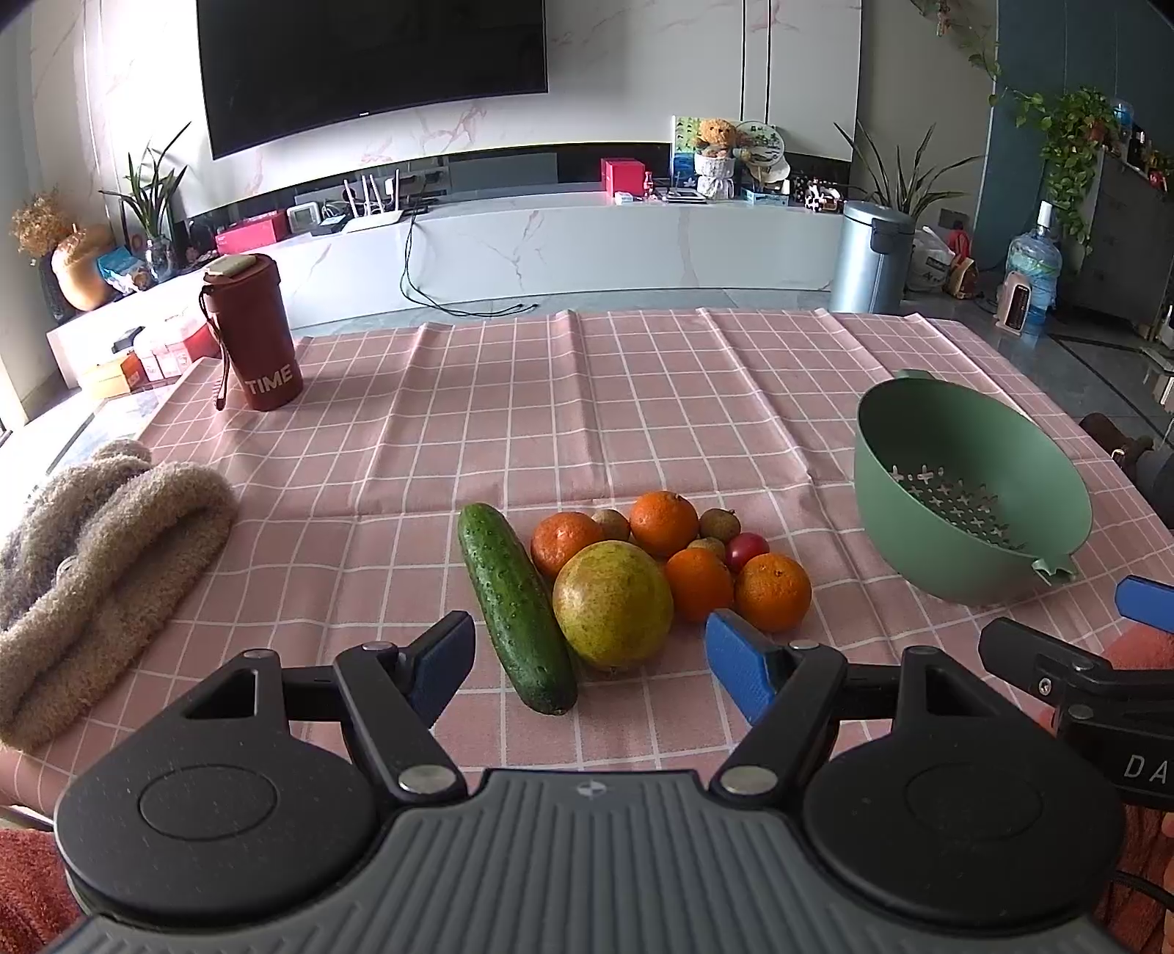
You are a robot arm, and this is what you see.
### Would cropping away the right half of the photo leave the part of the beige fluffy cloth near x=165, y=534 in it?
[1] no [2] yes
[2] yes

### If an outpainting tool extended the scene outward past the green cucumber, away from the small red fruit near x=743, y=548, which border would grow, right or left?
[1] right [2] left
[2] left

### To push the green cucumber toward the small red fruit near x=743, y=548, should I put my hand on the right or left side of the green cucumber, as seen from the camera?
[1] right [2] left
[2] left

### If the image were rotated by four quarter turns, would the green colander bowl near x=972, y=501 sit on the left or right?
[1] right [2] left
[1] right

